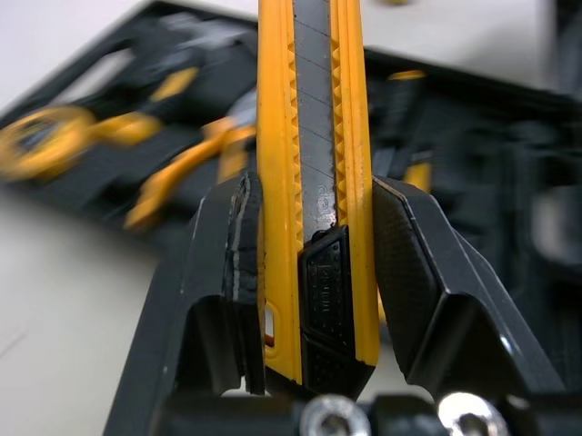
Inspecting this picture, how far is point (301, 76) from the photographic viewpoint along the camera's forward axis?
0.098 meters

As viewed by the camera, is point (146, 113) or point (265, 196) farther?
point (146, 113)

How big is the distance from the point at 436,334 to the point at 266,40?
8.5cm

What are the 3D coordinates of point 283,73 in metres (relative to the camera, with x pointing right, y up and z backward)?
(-0.002, 0.039, -0.096)

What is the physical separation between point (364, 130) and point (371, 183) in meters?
0.015

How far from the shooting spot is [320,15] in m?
0.102

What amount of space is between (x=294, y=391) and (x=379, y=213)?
4.5 centimetres

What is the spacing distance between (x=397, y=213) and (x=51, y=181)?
215mm

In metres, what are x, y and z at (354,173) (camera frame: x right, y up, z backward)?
(0.016, 0.011, -0.089)

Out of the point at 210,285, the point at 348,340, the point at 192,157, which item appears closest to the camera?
the point at 210,285

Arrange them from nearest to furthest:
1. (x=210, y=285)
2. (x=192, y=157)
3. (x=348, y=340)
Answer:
(x=210, y=285) < (x=348, y=340) < (x=192, y=157)

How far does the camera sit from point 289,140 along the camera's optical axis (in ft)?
0.300

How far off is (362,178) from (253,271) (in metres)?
0.042

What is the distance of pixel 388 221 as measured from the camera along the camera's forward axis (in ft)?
0.251

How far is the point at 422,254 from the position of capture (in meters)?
0.062

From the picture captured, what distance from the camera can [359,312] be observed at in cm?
8.3

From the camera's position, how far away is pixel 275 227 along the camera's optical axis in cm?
8.6

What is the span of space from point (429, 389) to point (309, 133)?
6.5 cm

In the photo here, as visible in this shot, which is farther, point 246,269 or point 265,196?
point 265,196

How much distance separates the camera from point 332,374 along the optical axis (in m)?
0.082

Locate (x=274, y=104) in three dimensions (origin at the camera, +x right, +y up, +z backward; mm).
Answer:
(-5, 30, -94)

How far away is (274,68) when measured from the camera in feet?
0.315

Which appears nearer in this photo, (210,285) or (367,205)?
(210,285)
